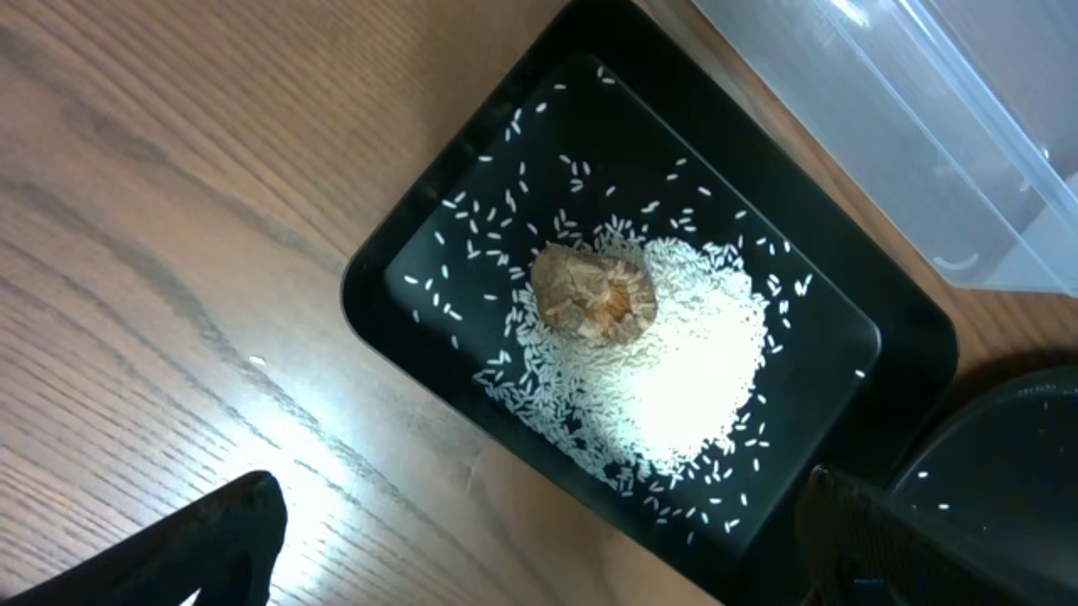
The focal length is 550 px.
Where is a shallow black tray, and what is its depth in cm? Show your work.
Location: (844, 421)
Edges: (455, 139), (887, 475)
Apparent span = √((887 − 455)² + (475 − 139)²) = 547 px
Actual span ≈ 28.2 cm
Distance from the camera = focal length × actual span / apparent span = 550 × 28.2 / 547 = 28.4 cm
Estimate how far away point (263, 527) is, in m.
0.089
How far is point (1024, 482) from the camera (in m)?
0.345
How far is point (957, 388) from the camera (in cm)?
33.8
